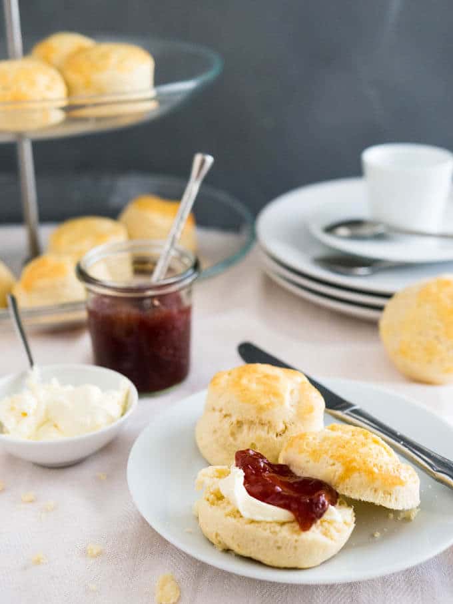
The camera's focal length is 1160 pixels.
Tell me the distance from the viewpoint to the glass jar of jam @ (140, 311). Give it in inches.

26

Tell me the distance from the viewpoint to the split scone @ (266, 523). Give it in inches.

20

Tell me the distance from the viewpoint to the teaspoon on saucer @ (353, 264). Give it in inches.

30

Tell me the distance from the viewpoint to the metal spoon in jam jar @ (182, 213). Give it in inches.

27

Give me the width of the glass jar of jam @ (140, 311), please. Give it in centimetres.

6

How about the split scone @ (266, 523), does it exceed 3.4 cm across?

yes

